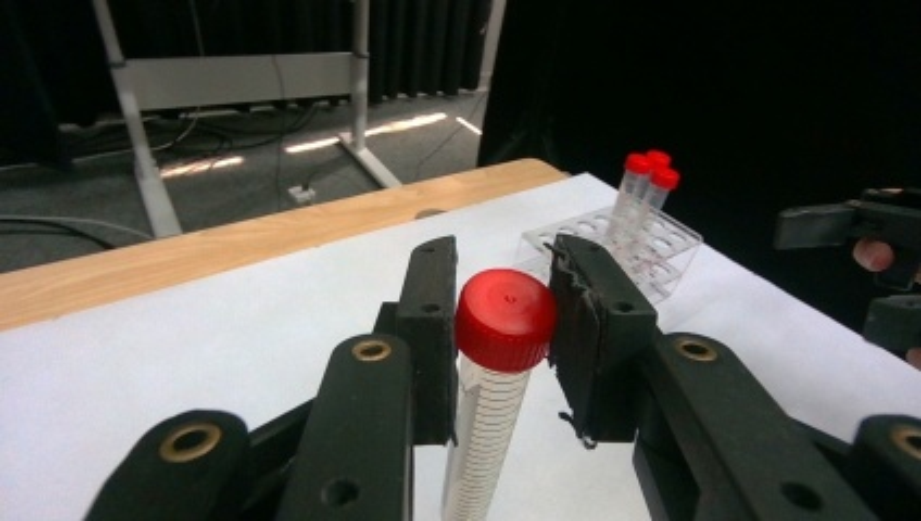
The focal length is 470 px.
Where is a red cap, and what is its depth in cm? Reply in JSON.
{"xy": [507, 309], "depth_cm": 9.2}
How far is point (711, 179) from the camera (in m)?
1.048
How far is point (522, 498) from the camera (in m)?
0.288
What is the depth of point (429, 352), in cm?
7.5
